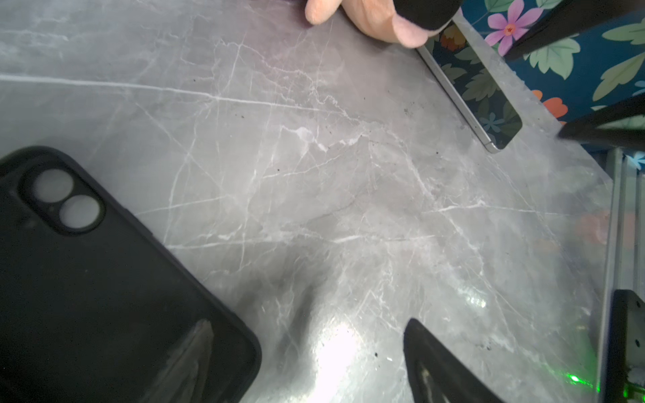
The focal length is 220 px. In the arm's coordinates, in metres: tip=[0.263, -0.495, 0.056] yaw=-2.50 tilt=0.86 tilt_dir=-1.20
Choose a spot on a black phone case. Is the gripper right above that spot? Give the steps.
Black phone case: pixel (101, 301)
Where the gripper would land: (287, 322)
Offset right in the picture ≈ -0.092 m
Offset up in the picture ≈ 0.012 m
Picture right, in the arm's axes = (cos(yaw), sin(yaw)) = (cos(-2.50), sin(-2.50)) = (-0.801, -0.598)
Picture up, in the arm's axes = (-sin(yaw), cos(yaw)) = (0.598, -0.801)
Move = offset right * picture right + offset up * picture up = -0.092 * (-0.801, -0.598) + 0.012 * (0.598, -0.801) = (0.081, 0.045) m
Goal = tip + move = (0.263, -0.495) + (0.081, 0.045) = (0.344, -0.450) m
Length of the move = sqrt(0.081^2 + 0.045^2) = 0.093 m
Lined up (within 0.02 m)? 0.093 >= 0.02, so no
